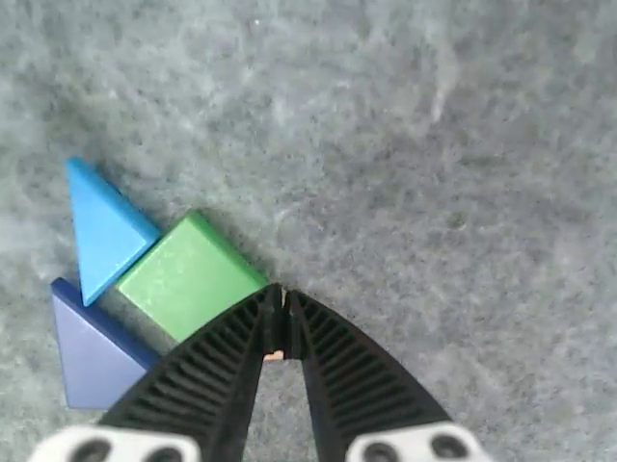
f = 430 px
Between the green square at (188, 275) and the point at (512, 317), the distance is eleven centimetres.
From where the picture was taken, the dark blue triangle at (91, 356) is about fifteen centimetres away.
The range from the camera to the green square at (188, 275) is fourteen centimetres.
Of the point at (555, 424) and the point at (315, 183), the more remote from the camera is the point at (555, 424).
